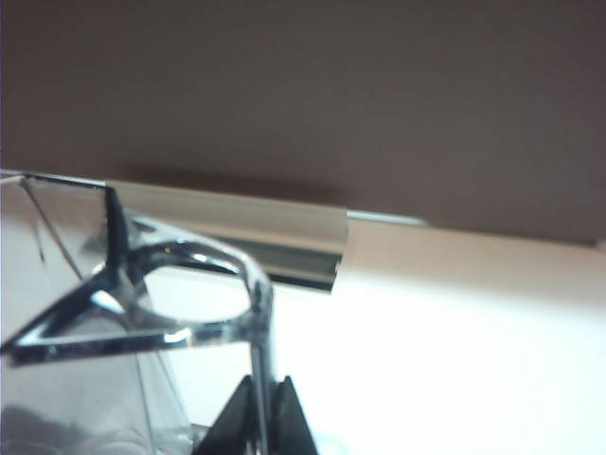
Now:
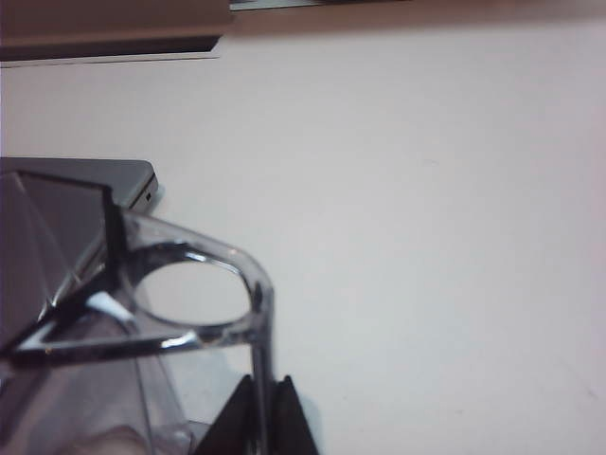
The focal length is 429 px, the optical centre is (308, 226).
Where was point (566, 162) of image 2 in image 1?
out of view
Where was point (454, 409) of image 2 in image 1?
out of view
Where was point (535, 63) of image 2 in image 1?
out of view
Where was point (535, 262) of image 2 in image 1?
out of view
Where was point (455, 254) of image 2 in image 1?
out of view
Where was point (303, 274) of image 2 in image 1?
out of view
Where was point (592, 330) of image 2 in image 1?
out of view
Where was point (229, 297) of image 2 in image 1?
out of view
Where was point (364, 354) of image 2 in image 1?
out of view
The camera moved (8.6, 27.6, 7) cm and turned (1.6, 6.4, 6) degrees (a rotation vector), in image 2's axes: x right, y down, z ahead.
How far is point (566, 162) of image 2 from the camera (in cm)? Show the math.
In image 1: out of view, so can't triangulate
Depth by eye ~ 25.9 cm
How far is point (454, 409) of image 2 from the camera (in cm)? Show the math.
In image 1: out of view, so can't triangulate
Depth by eye ~ 15.6 cm
